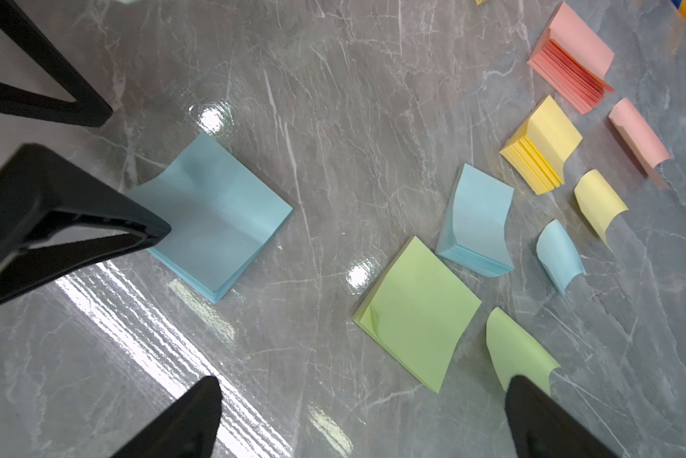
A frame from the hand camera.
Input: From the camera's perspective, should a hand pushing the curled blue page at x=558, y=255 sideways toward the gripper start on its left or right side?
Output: Right.
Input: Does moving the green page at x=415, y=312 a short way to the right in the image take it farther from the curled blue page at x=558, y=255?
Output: No.
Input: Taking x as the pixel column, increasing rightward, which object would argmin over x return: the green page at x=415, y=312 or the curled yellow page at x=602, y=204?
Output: The green page.
